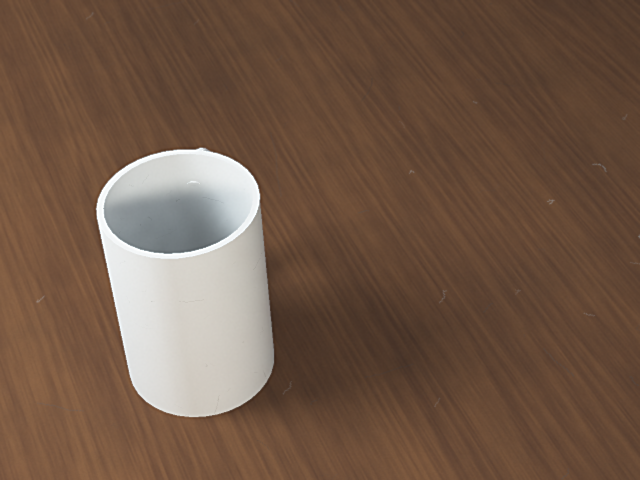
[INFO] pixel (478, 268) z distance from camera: 0.742m
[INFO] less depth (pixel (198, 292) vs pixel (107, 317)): pixel (198, 292)
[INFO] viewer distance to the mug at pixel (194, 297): 0.615m
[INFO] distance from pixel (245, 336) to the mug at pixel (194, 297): 0.045m
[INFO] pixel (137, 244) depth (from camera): 0.673m
